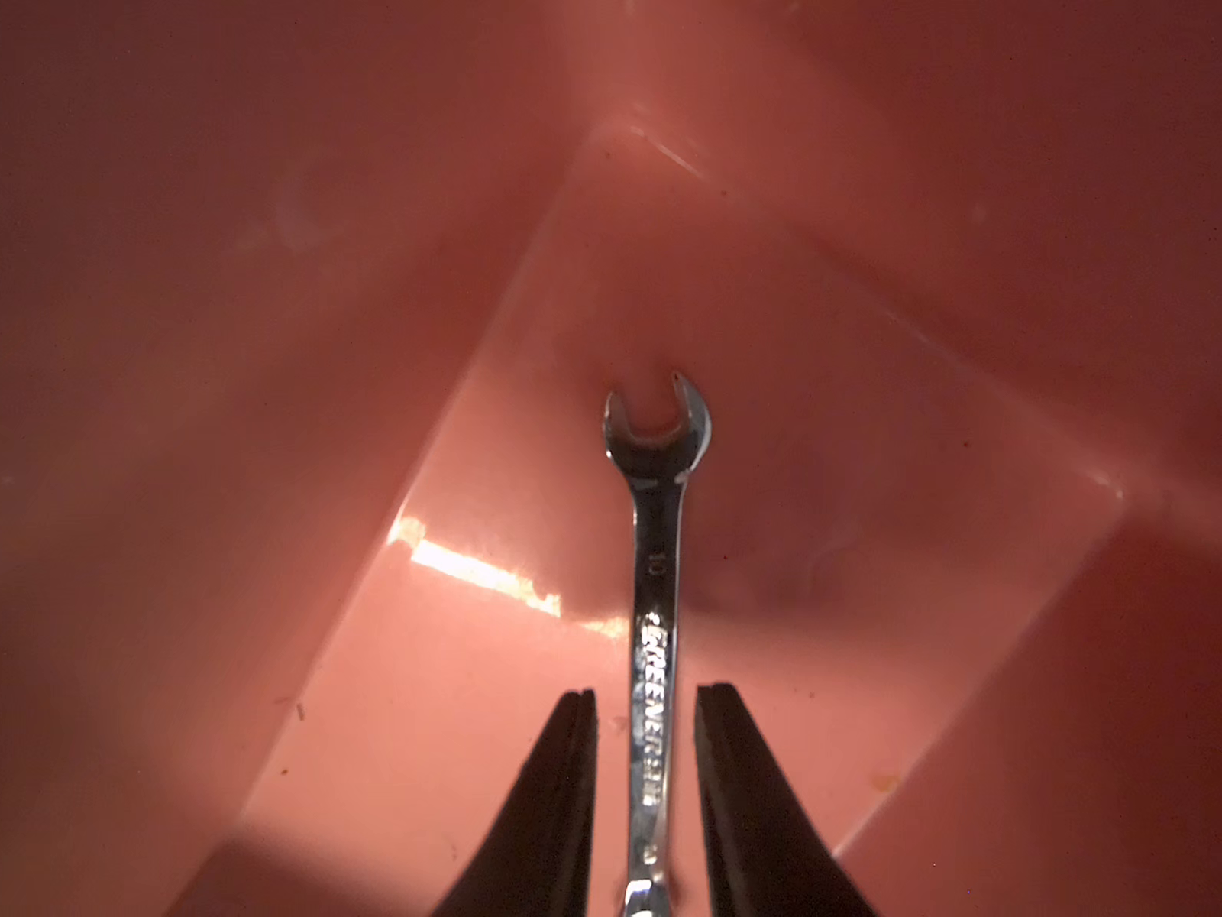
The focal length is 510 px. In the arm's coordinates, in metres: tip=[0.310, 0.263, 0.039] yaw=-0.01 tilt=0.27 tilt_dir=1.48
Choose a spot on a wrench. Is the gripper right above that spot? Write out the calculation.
Wrench: pixel (654, 463)
Spot straight below the gripper: (652, 673)
Error right in the picture ≈ 0.000 m
Error up in the picture ≈ 0.045 m
Picture right, in the arm's axes = (cos(yaw), sin(yaw)) = (cos(-0.01), sin(-0.01)) = (1.000, -0.010)
Picture up, in the arm's axes = (-sin(yaw), cos(yaw)) = (0.010, 1.000)
Move = error right × picture right + error up × picture up = 0.000 × (1.000, -0.010) + 0.045 × (0.010, 1.000) = (0.000, 0.045) m
Goal = tip + move = (0.310, 0.263) + (0.000, 0.045) = (0.310, 0.308) m
Distance to move = √(0.000² + 0.045²) = 0.045 m
Lined up (within 0.02 m)? 0.045 ≥ 0.02, so no
